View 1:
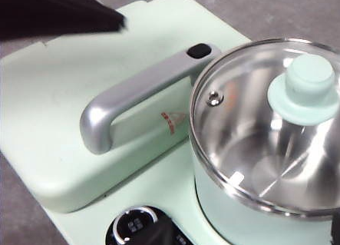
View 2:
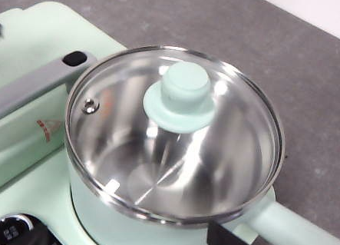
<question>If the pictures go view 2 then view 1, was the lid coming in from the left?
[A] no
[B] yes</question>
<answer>[B] yes</answer>
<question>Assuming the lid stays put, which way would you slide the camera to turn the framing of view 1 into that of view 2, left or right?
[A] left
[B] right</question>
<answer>[B] right</answer>
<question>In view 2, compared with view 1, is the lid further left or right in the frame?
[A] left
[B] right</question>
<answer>[A] left</answer>
